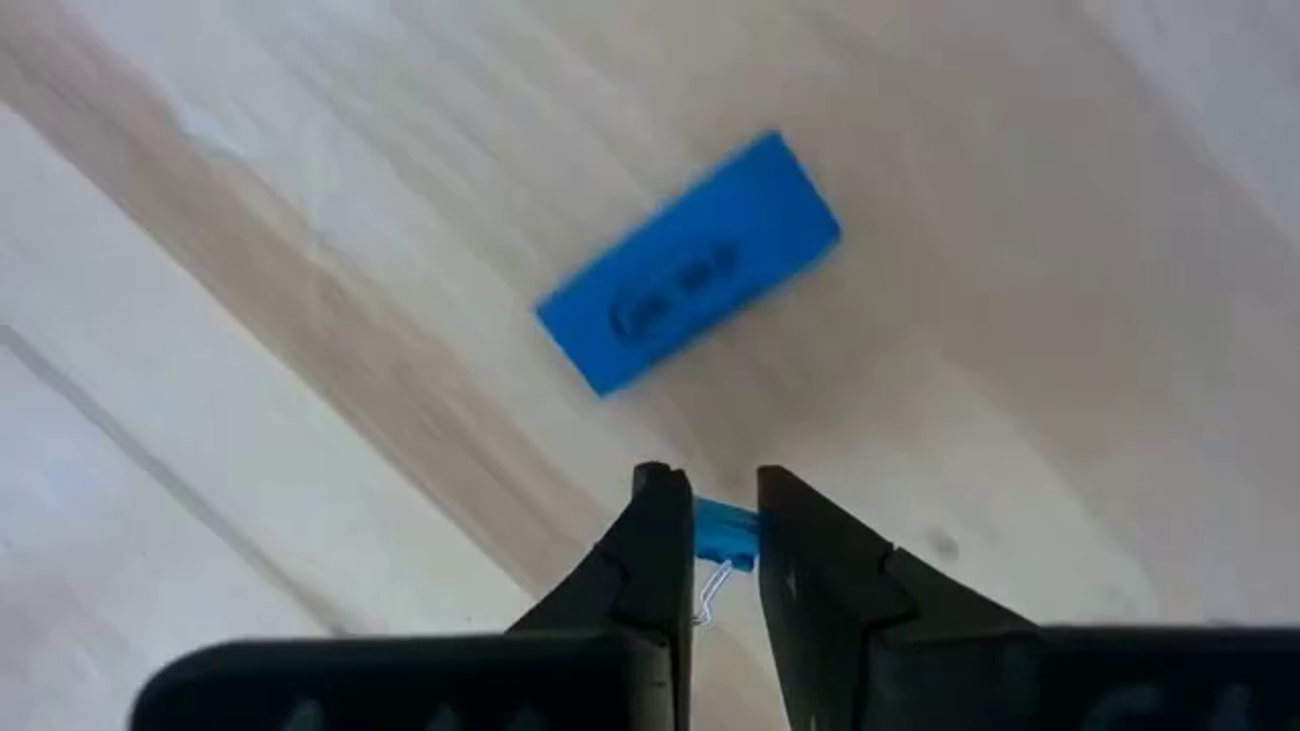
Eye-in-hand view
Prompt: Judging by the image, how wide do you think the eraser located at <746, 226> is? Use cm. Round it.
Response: For the eraser located at <746, 226>, the width is 2 cm.

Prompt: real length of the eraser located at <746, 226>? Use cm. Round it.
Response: Measured along its longest side, the eraser located at <746, 226> is about 5 cm.

